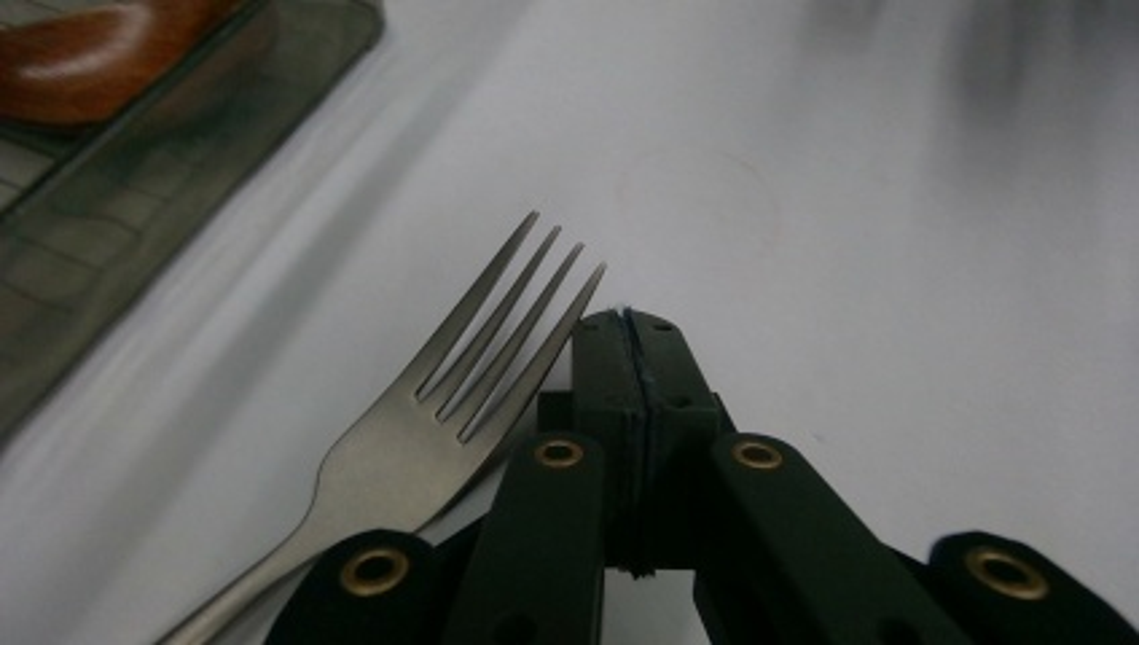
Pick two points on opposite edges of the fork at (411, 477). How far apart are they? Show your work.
Physical span ≈ 2.3 cm
Edges: (352, 426), (446, 507)
Apparent span = sqrt((446 - 352)^2 + (507 - 426)^2) = 124 px
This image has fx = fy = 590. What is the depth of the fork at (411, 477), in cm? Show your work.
Distance from the camera = focal length * physical span / apparent span = 590 * 2.3 / 124 = 10.9 cm
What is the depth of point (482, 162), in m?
0.142
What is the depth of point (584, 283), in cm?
12.7
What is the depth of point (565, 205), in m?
0.137
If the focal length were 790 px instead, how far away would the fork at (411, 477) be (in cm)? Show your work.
Distance from the camera = focal length * physical span / apparent span = 790 * 2.3 / 124 = 14.7 cm
